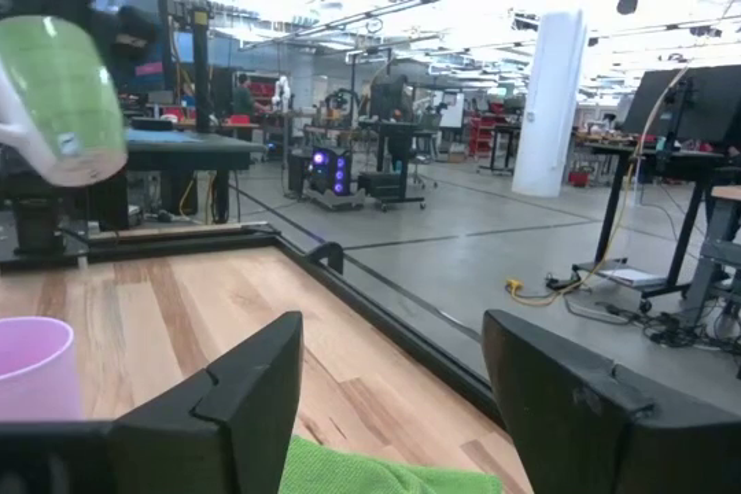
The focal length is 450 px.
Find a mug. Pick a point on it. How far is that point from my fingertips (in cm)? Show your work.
Where the fingertips would meet: at (392, 325), depth: about 10.9 cm
Mug: at (36, 67), depth: about 31.0 cm
Ahead = object depth - fingertip depth = 31.0 - 10.9 = 20.1 cm
Right of the fingertips: about -23.1 cm
Down from the fingertips: about -14.6 cm
Distance = sqrt(ahead^2 + right^2 + down^2) = sqrt(20.1^2 + (-23.1)^2 + (-14.6)^2) = 33.9 cm
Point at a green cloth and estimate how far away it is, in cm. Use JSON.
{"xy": [325, 471], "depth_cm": 25.5}
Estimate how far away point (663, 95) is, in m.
2.68
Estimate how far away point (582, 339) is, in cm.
238.8
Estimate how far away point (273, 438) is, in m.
0.08
